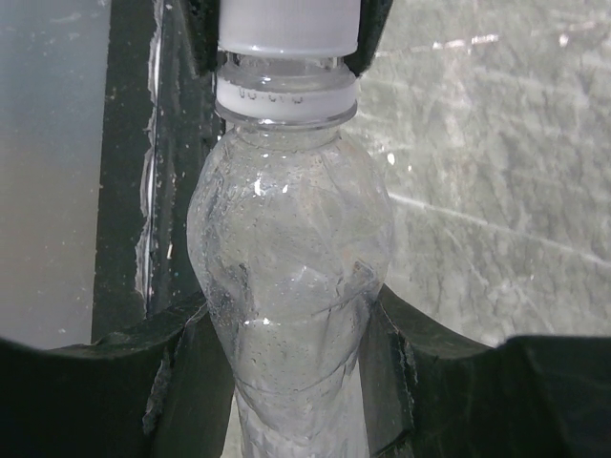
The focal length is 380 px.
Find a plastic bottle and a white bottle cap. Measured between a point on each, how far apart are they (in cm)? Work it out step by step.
Plastic bottle: pixel (289, 221), depth ≈ 8.3 cm
White bottle cap: pixel (255, 28), depth ≈ 6.8 cm
Difference in the image plane ≈ 3.5 cm
Depth difference = 8.3 − 6.8 = 1.5 cm
Distance = √(difference in the image plane² + depth difference²) = √(3.5² + 1.5²) = 3.8 cm
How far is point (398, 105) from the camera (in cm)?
28.0
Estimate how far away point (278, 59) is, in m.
0.072
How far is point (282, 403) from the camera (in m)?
0.104
